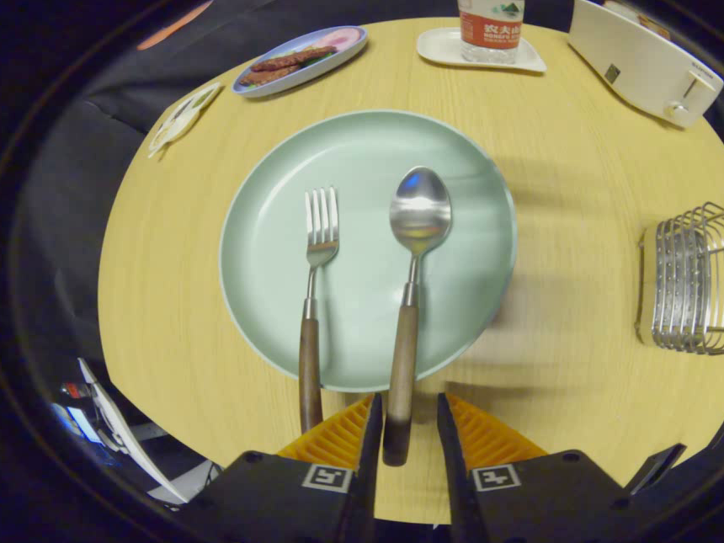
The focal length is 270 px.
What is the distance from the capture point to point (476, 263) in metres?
0.146

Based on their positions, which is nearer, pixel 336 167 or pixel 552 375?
pixel 552 375

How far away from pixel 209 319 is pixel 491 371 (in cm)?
22.7

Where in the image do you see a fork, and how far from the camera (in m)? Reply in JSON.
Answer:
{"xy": [319, 231], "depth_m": 0.183}

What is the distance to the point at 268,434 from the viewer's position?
0.572 feet

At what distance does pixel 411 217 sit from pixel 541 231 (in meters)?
0.086

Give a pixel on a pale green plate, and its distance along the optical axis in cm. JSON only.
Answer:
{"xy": [263, 182], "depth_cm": 19.5}

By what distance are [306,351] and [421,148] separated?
16.5 cm

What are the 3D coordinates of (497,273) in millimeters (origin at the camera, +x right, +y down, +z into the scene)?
(72, 1, 132)

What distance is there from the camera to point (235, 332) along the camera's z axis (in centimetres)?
19.9

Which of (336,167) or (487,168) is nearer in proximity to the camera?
(487,168)

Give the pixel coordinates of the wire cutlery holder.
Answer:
(709, 279)

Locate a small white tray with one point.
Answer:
(448,49)

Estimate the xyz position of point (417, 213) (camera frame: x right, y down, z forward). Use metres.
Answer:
(0.032, -0.041, 0.159)

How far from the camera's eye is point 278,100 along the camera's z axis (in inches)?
10.20

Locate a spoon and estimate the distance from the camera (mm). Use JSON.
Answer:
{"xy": [419, 214], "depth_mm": 158}

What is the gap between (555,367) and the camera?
4.87 inches

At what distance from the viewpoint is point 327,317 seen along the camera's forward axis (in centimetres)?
17.0

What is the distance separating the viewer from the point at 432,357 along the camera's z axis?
0.137 meters

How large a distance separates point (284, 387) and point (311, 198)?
0.159 meters

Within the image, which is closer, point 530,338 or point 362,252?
point 530,338

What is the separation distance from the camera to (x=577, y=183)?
140 mm

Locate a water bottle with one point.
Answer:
(490, 13)
